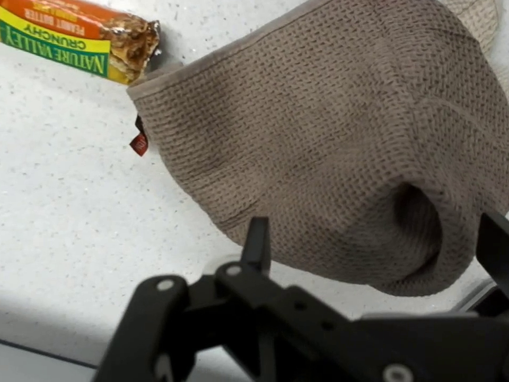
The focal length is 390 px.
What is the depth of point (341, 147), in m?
0.225
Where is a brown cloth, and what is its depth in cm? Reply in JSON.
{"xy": [332, 129], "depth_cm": 23.3}
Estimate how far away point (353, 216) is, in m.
0.203
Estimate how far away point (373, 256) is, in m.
0.218
